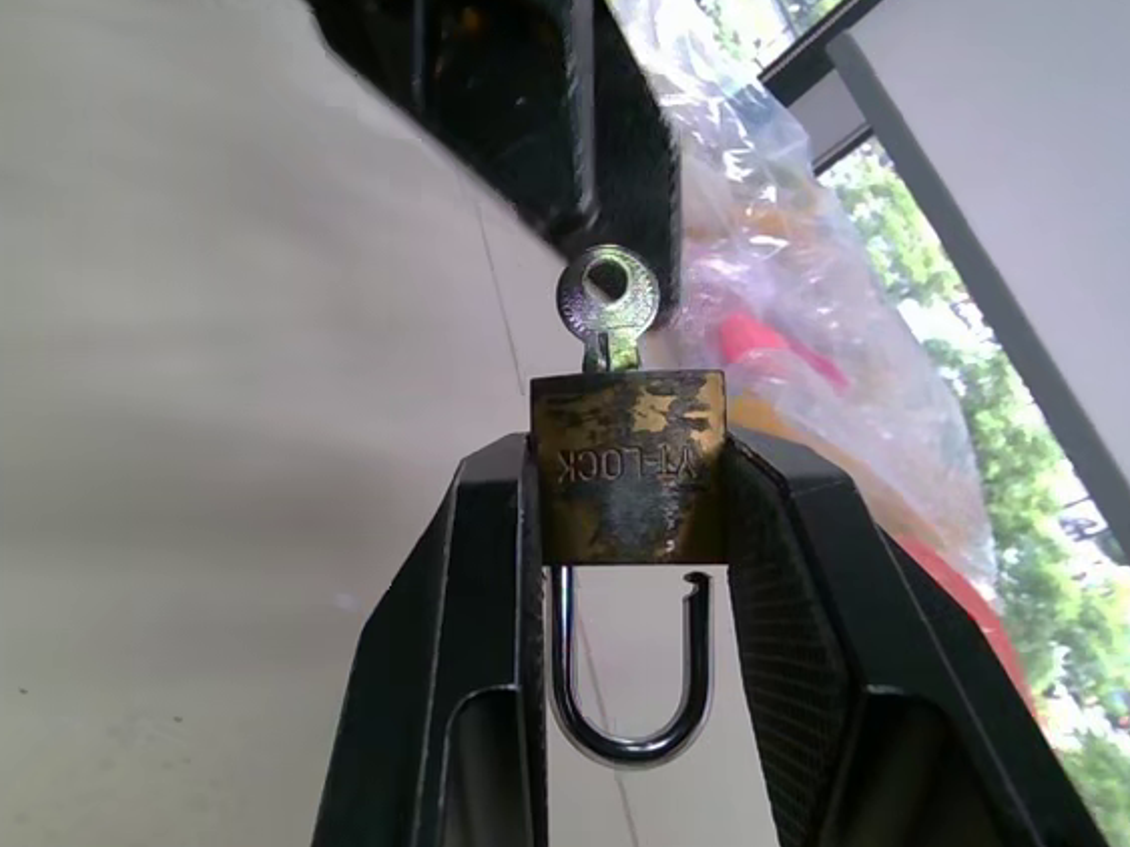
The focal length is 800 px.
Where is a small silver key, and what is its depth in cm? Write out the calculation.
Location: (607, 304)
Edge pixels: (558, 308), (657, 308)
Size in pixels = 657 - 558 = 99 px
Actual size ≈ 1.2 cm
Depth = focal length * actual size / size in pixels = 800 * 1.2 / 99 = 9.7 cm
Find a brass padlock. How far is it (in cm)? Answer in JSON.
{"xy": [629, 464], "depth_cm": 9.3}
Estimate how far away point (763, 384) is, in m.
0.41
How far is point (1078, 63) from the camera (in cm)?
83.7
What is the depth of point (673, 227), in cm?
11.0
